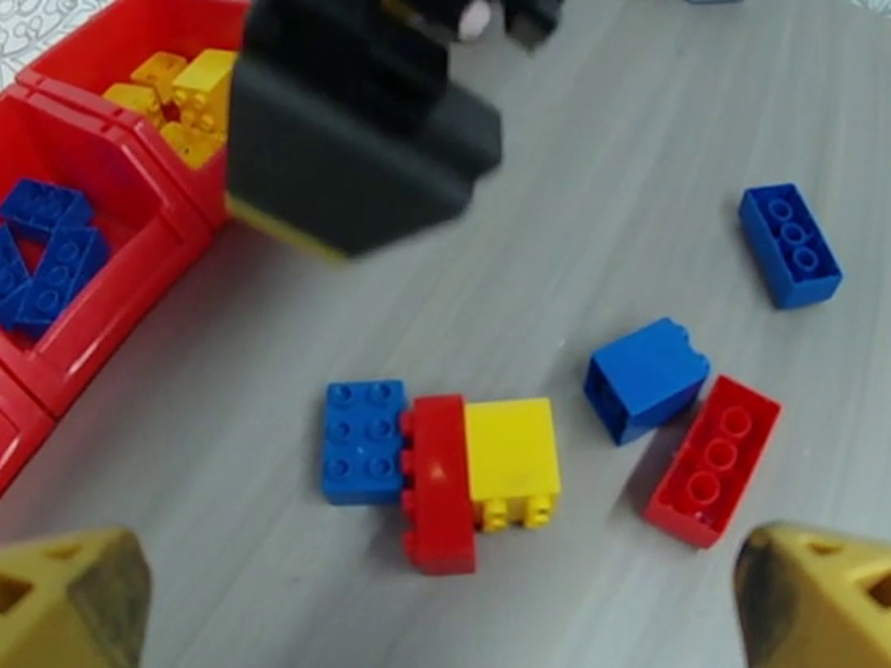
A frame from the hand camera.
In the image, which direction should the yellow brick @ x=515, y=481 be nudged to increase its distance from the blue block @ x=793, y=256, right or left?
left
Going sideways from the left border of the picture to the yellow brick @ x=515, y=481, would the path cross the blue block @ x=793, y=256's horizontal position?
no
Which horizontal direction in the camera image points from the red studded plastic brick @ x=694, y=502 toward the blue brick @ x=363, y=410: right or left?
left
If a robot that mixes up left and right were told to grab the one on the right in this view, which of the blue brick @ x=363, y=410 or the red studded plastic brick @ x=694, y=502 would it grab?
the blue brick
